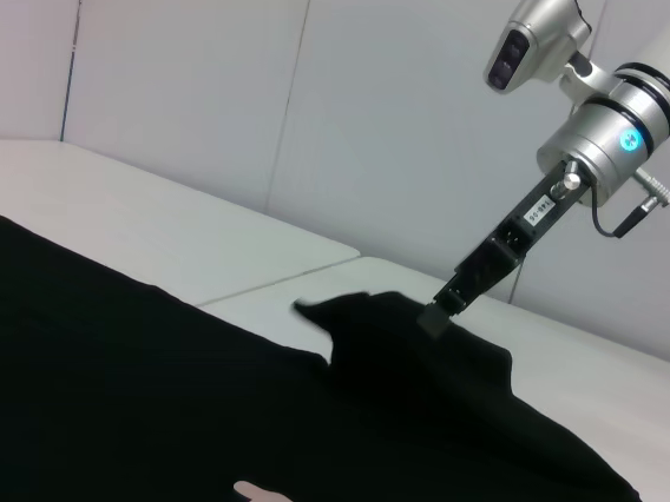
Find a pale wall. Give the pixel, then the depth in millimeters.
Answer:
(307, 84), 943 mm
